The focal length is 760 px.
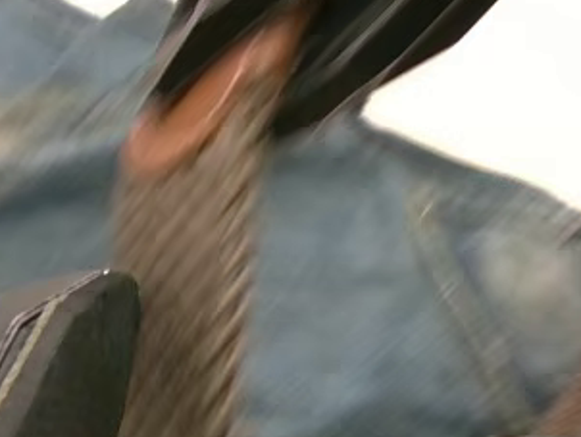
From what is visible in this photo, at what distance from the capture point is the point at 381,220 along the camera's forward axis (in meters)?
0.317

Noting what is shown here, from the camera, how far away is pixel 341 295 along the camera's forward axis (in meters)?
0.282

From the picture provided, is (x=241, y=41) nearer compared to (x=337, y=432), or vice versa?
(x=241, y=41)

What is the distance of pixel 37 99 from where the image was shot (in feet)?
1.210

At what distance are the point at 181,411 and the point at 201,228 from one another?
2.6 centimetres

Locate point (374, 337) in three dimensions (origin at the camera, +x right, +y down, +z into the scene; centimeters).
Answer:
(2.9, 4.1, 26.0)

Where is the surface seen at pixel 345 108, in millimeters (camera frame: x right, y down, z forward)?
(9, -17, 123)

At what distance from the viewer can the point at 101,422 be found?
0.279 ft

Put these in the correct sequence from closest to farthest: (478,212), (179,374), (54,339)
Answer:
(54,339), (179,374), (478,212)

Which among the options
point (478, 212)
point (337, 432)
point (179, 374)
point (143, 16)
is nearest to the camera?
point (179, 374)

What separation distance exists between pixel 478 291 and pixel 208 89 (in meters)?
0.184

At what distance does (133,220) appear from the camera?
0.114 metres

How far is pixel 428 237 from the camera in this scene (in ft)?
1.005

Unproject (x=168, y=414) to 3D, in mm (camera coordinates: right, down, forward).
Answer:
(-16, 25, 97)

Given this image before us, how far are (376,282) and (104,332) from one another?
20.8cm

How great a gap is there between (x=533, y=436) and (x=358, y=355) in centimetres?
6.5

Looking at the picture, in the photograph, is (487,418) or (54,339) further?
(487,418)

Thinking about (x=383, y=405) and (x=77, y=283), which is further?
(x=383, y=405)

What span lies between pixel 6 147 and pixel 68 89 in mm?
49

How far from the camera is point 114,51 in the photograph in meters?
0.387

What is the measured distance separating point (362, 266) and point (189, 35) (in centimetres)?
18.9

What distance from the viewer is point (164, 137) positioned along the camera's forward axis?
11.7cm

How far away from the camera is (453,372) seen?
242mm
